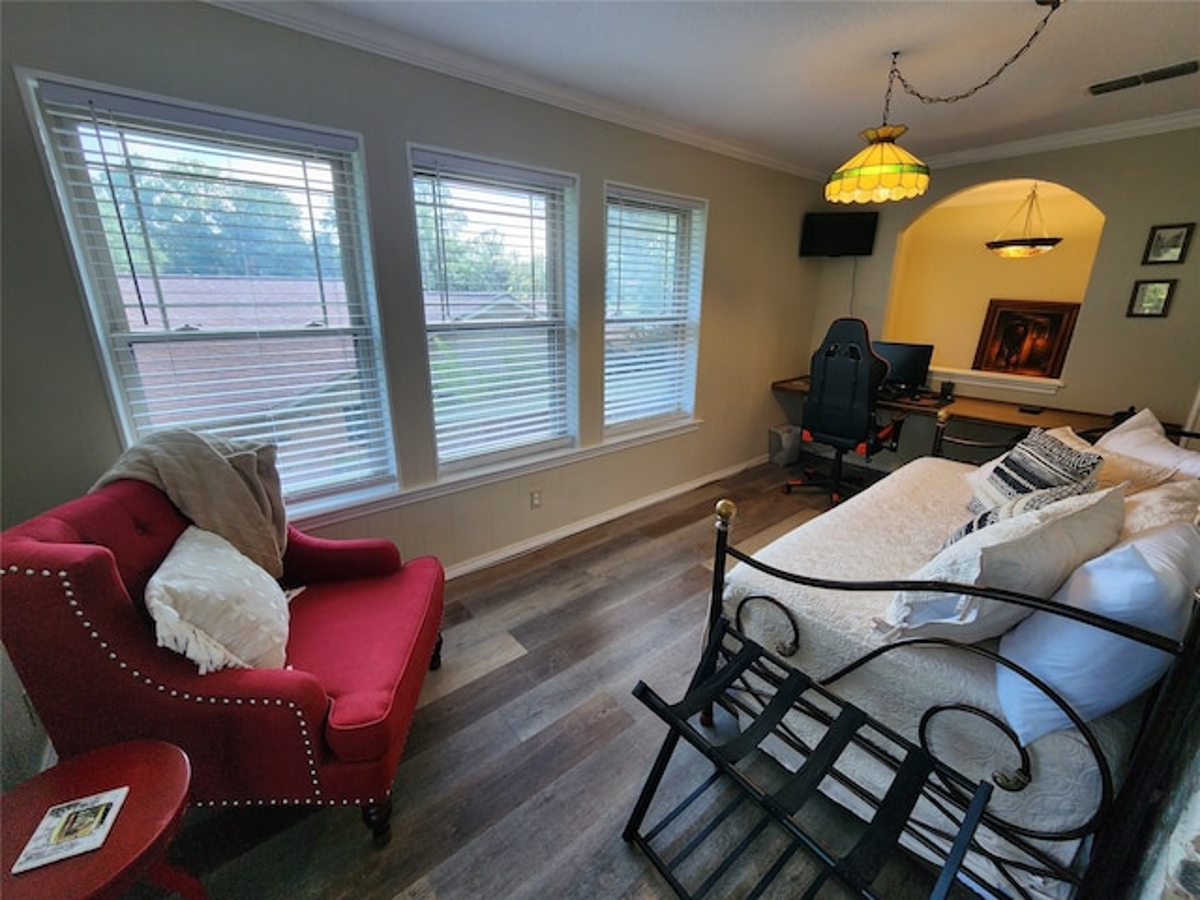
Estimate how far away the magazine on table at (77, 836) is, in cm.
92.5
